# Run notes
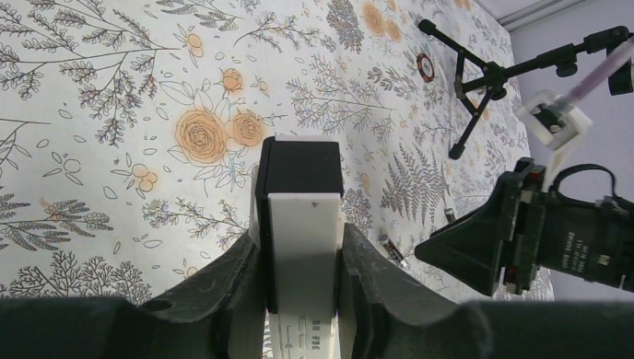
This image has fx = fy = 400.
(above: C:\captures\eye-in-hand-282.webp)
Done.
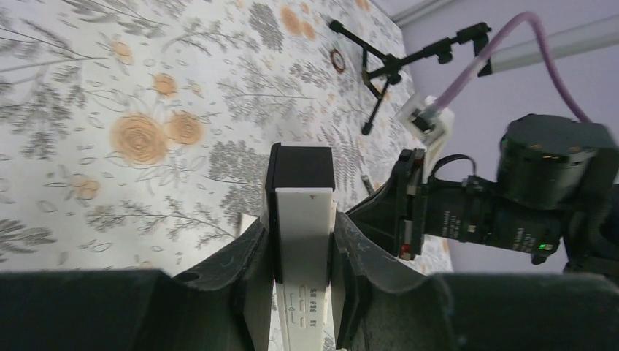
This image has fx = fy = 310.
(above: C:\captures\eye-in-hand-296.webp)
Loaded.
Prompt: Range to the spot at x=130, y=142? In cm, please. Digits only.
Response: 22.9

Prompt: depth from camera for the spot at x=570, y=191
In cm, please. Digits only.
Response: 23.2

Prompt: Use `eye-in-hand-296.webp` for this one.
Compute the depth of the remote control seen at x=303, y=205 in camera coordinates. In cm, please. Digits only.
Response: 10.2

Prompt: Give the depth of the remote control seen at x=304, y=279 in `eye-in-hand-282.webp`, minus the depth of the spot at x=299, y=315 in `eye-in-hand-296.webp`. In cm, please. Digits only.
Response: -2.7

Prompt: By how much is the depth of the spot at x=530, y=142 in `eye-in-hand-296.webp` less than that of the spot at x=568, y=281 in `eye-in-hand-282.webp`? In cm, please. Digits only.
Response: 52.0

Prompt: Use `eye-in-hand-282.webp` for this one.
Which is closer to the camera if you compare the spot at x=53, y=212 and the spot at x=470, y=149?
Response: spot at x=53, y=212

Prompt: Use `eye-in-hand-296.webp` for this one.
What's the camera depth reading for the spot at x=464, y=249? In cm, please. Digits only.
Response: 78.8

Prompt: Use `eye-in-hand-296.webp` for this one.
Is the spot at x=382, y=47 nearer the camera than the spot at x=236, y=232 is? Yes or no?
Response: No

